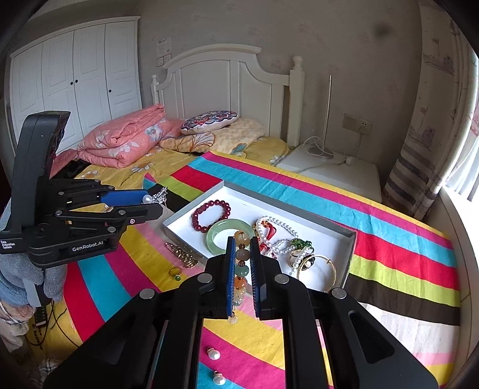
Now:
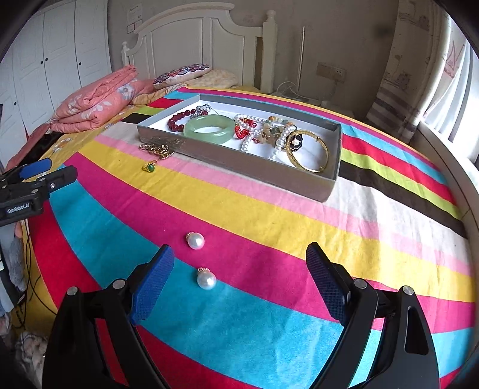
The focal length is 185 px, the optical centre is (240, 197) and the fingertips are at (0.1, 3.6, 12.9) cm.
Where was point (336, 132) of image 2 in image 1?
[350, 241]
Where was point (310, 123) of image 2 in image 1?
[327, 228]
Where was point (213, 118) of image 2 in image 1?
[235, 223]
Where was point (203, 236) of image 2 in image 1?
[219, 352]
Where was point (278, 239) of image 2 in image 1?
[273, 357]
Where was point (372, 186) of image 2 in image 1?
[369, 302]
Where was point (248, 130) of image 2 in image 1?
[266, 244]
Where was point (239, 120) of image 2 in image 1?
[259, 225]
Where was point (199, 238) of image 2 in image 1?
[217, 354]
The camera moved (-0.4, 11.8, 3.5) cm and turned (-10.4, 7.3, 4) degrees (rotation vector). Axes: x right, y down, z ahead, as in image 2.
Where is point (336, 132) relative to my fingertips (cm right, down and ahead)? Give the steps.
Same point in image 1: (350, 241)
Lens distortion: too large to triangulate
Depth by eye ≈ 26.5 cm
Right of the camera ≈ 15.8 cm
Down from the camera ≈ -10.9 cm
Offset = (right, down, depth) - fingertips = (15.8, -10.9, 26.5) - (0.1, 3.6, 12.9) = (15.7, -14.5, 13.6) cm
Between the fingers? no
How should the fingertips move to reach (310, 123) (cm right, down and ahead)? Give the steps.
Same point in image 1: (327, 228)
Lens distortion: too large to triangulate
Depth by eye ≈ 28.7 cm
Right of the camera ≈ 12.1 cm
Down from the camera ≈ -12.9 cm
Offset = (right, down, depth) - fingertips = (12.1, -12.9, 28.7) - (0.1, 3.6, 12.9) = (12.0, -16.5, 15.8) cm
Between the fingers? no
